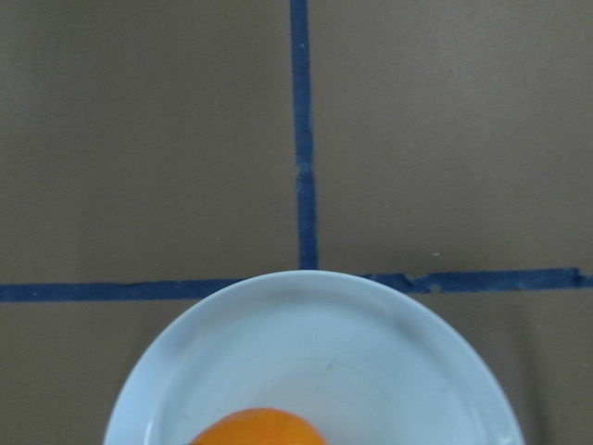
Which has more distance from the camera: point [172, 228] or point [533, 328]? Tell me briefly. Point [172, 228] lies farther out.
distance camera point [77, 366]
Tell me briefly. 22.7 cm, roughly.
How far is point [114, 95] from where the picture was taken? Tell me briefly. I'd say 24.8 cm.
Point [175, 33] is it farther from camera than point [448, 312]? Yes
